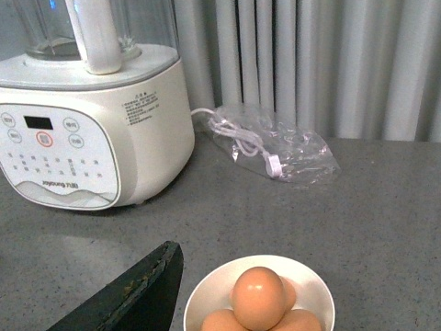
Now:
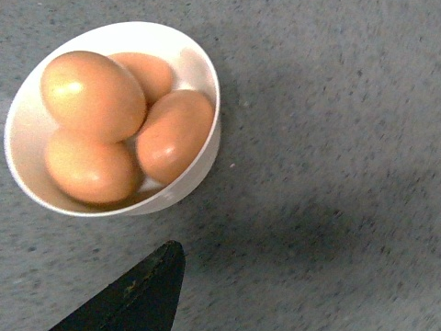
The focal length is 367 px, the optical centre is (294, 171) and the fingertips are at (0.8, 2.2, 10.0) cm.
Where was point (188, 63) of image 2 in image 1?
[312, 293]
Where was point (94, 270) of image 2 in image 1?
out of view
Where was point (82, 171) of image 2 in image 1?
out of view
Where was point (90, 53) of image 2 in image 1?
[270, 271]
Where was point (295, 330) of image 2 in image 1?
out of view
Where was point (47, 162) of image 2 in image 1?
[204, 326]
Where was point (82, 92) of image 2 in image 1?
[261, 291]
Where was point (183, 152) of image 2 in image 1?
out of view
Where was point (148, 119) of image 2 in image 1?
[281, 322]
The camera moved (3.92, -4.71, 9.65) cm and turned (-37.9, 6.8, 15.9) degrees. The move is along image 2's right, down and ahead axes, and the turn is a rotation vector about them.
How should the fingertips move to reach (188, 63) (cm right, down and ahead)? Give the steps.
In image 1: (312, 293)
Lens distortion: small
Without the rotation = (312, 293) rotated by (37.9, -6.8, -15.9) degrees = (265, 40)
Parallax in x = 265 - 188 = 77 px
Pixels from centre = 265 - 294 = -29 px
Depth = (focal length * move right - pixels from centre * move ahead) / parallax = (367 * 3.92 - (-29) * 9.65) / 77 = (1438.64 - (-279.85)) / 77 = 1718.49 / 77 = 22.3 cm
Right of the camera = (x - centre x) * depth / focal length = (188 - 294) * 22.3 / 367 = -6.4 cm
Down from the camera = (y - centre y) * depth / focal length = (63 - 171) * 22.3 / 367 = -6.6 cm
From the fingertips = (right, down, depth) - fingertips = (-6.4, -6.6, 22.3) - (0.8, 2.2, 10.0) = (-7.2, -8.8, 12.3) cm
Between the fingers? no
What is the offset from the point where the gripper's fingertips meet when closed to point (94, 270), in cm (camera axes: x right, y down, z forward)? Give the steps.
In image 1: out of view, so can't triangulate
Estimated depth ≈ 21.6 cm
Right of the camera = (x - centre x) * depth / focal length = (94 - 294) * 21.6 / 367 = -11.8 cm
Down from the camera = (y - centre y) * depth / focal length = (270 - 171) * 21.6 / 367 = 5.8 cm
From the fingertips = (right, down, depth) - fingertips = (-11.8, 5.8, 21.6) - (0.8, 2.2, 10.0) = (-12.6, 3.6, 11.6) cm
Between the fingers? no
